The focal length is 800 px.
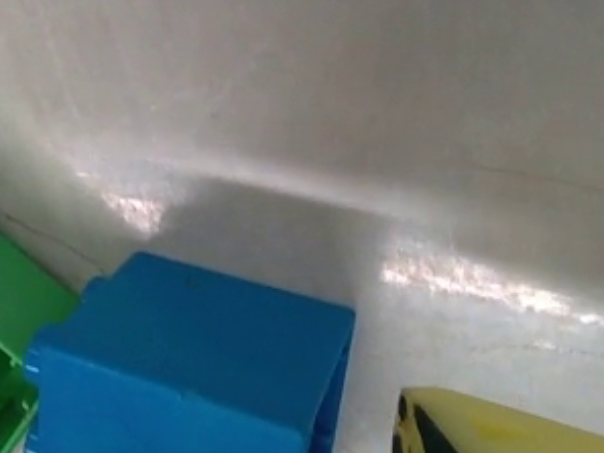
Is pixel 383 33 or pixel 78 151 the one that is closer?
pixel 383 33

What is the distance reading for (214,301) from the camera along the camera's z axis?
126mm

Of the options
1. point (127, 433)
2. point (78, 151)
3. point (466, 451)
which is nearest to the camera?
point (466, 451)

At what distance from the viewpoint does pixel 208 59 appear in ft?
0.392

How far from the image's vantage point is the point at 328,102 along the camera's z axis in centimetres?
11.7

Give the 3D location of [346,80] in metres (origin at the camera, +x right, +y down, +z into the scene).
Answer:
(0.006, -0.021, 0.116)

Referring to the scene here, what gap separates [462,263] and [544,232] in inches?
0.48

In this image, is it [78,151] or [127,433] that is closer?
[127,433]

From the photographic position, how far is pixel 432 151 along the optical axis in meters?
0.117

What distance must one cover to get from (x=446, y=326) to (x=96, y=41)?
0.070 meters

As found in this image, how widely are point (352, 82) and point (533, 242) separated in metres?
0.034

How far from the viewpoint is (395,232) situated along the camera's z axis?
12.3cm

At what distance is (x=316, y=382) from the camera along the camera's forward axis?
0.367 feet

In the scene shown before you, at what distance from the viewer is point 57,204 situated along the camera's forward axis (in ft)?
0.451

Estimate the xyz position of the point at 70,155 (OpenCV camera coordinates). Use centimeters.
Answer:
(-4.0, -1.2, 13.3)

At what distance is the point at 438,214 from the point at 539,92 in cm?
2.2

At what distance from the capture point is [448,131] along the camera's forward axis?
11.5 centimetres

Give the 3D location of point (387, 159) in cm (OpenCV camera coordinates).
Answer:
(1.2, -1.0, 11.9)

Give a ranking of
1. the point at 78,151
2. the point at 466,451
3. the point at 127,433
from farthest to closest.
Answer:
the point at 78,151 > the point at 127,433 > the point at 466,451

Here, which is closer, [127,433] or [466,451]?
[466,451]

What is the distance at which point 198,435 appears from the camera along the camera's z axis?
10.7 centimetres

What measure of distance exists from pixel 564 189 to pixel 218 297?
0.053 metres

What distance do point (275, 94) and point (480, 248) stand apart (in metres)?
0.037
